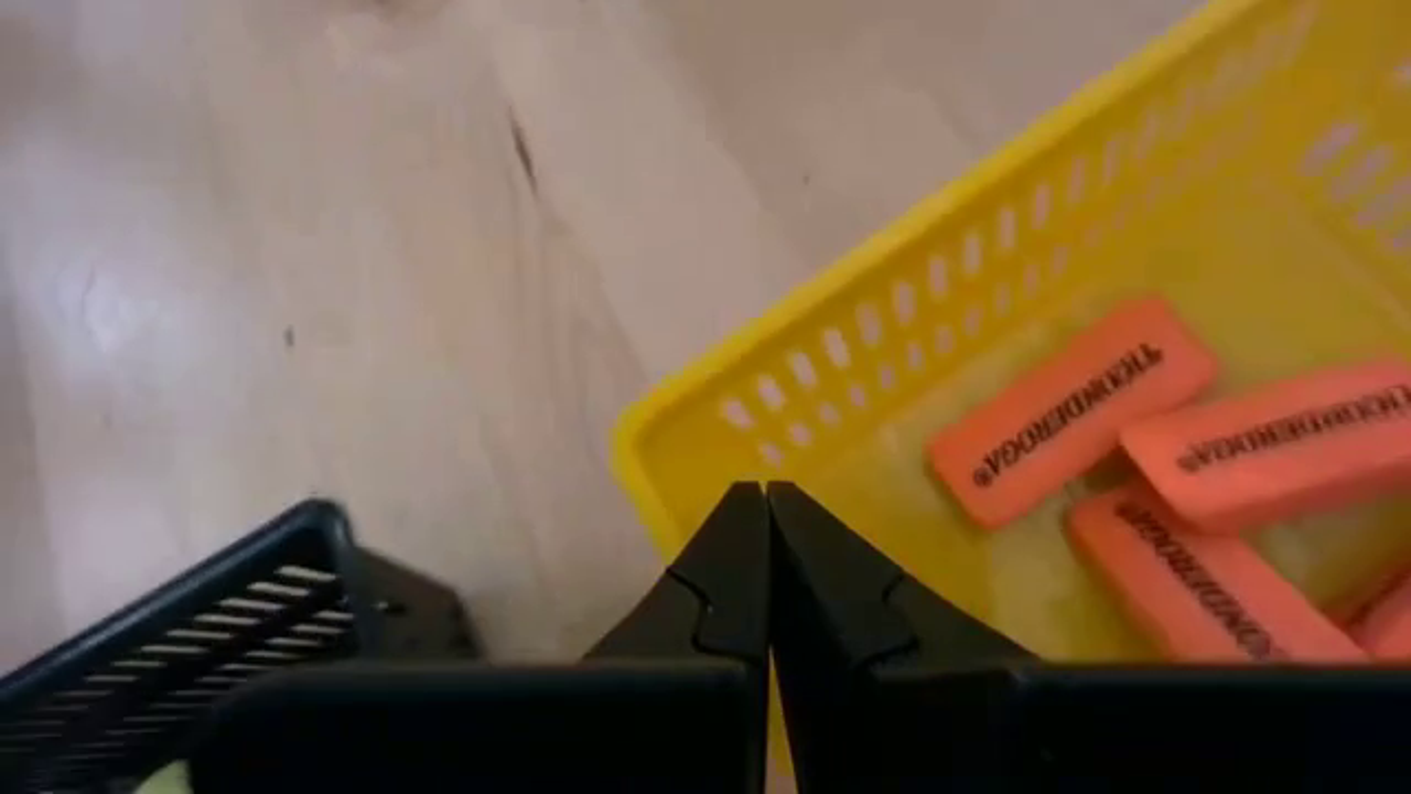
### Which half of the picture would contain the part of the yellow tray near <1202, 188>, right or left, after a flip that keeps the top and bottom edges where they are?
Left

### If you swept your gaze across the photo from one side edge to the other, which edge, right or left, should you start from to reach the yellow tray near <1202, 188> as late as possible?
Left

